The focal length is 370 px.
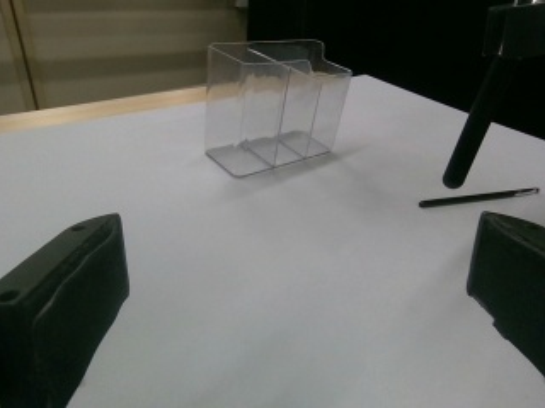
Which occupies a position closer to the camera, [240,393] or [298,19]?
[240,393]

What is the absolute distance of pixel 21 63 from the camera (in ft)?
3.992

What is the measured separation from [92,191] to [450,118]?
481mm

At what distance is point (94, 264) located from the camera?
7.5 centimetres

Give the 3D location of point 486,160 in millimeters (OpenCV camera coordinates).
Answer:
(245, -50, 431)

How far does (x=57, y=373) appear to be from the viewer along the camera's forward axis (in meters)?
0.063

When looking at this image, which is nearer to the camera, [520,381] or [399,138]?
[520,381]

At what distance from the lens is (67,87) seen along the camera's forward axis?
1.355 meters

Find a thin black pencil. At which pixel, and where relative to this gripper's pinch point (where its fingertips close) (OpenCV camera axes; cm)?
[479, 198], offset (18.7, -1.3, 23.6)

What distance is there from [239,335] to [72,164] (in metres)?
0.216

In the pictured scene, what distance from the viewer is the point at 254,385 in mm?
176

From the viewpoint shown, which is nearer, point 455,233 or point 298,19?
point 455,233

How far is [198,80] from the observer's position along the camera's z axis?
170.5 cm

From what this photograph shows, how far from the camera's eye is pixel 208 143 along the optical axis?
0.344 m

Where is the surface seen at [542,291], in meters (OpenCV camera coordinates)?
(0.053, 0.017, 0.074)

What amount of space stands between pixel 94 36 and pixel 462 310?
4.928ft

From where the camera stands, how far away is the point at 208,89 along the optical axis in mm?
316

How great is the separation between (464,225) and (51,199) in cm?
32.8
